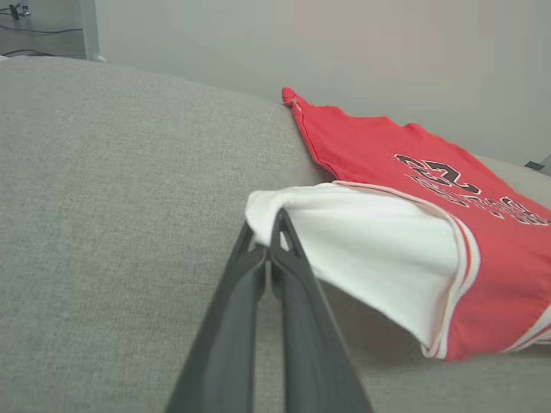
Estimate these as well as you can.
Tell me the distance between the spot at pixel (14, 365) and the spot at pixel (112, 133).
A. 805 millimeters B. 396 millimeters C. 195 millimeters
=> C
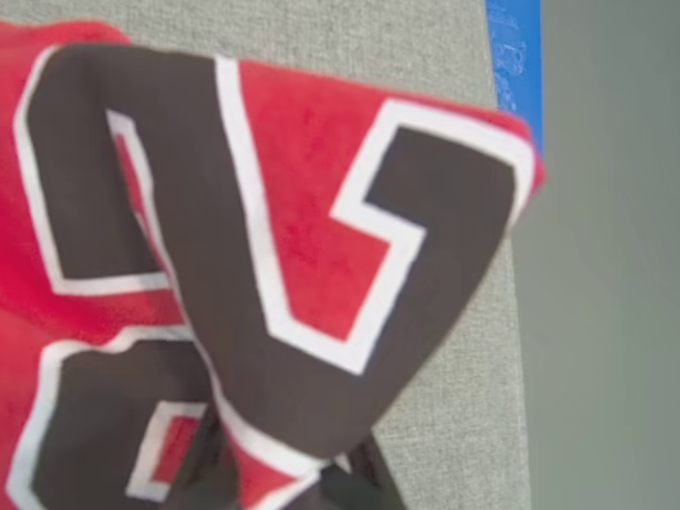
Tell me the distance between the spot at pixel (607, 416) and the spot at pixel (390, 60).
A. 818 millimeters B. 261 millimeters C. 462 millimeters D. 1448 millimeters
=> A
